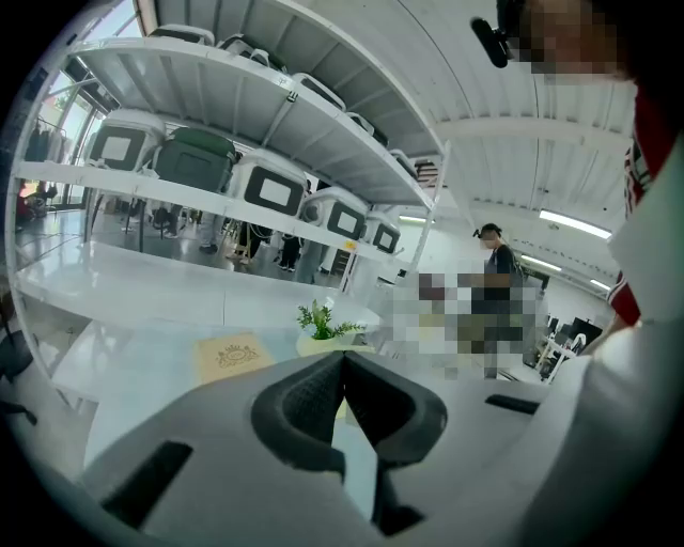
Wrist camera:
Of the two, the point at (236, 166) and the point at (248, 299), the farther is the point at (248, 299).
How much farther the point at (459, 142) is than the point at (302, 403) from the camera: 60 inches.
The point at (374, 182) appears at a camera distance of 37 inches.
